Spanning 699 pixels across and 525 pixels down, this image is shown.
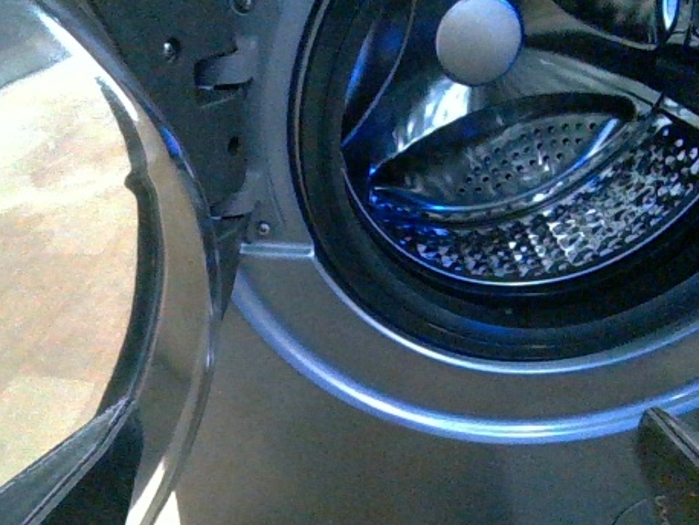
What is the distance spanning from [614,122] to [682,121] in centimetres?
9.8

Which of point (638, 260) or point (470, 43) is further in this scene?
point (470, 43)

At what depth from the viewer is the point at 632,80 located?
0.83 metres

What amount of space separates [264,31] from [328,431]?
0.34m

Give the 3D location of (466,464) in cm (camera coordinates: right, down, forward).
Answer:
(11.0, 19.0, 56.3)

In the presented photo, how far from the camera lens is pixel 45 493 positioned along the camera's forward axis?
0.230 feet

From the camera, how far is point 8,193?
0.24 metres

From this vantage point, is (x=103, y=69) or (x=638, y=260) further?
(x=638, y=260)

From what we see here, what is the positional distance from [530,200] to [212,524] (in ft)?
1.89

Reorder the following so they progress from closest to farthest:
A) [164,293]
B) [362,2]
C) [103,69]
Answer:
1. [103,69]
2. [164,293]
3. [362,2]

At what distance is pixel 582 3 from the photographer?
30.74 inches

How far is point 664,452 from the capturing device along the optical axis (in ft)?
0.30

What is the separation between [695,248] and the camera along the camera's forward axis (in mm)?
500

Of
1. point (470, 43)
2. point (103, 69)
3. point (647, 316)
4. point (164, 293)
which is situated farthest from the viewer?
point (470, 43)

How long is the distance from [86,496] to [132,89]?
0.493 feet

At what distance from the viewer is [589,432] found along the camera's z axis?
52.8 centimetres

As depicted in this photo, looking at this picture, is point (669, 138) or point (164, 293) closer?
point (164, 293)

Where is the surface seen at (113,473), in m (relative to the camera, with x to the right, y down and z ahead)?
(-0.034, 0.030, 0.084)

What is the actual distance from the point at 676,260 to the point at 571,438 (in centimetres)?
17.4

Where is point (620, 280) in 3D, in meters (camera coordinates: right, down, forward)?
(0.239, 0.016, 0.547)

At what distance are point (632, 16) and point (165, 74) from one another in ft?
2.26

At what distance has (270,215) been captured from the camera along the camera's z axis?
17.35 inches

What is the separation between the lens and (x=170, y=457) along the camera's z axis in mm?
281
